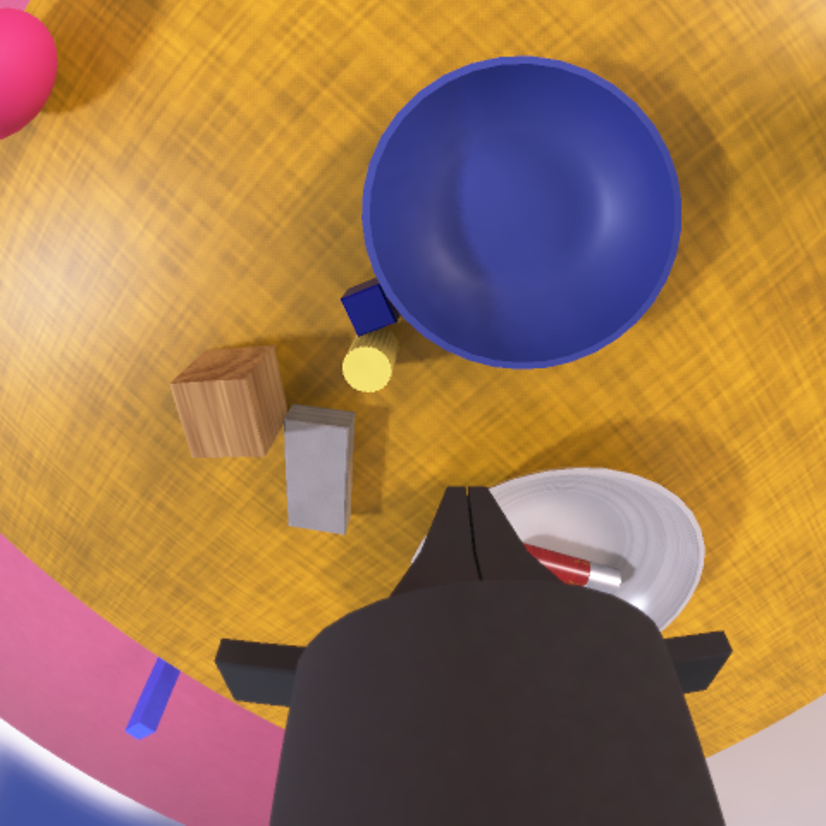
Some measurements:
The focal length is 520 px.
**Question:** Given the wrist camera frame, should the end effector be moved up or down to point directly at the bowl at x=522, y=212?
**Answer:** up

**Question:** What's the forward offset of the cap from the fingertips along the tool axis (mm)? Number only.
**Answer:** 96

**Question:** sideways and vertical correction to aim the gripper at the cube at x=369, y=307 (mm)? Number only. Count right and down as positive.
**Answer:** -35, -14

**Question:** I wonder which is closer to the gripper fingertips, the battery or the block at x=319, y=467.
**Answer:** block

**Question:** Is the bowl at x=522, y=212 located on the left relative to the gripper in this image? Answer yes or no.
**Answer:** no

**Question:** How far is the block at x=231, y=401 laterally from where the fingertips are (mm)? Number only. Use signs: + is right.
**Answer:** -96

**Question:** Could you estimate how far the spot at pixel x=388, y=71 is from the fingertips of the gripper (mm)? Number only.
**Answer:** 171

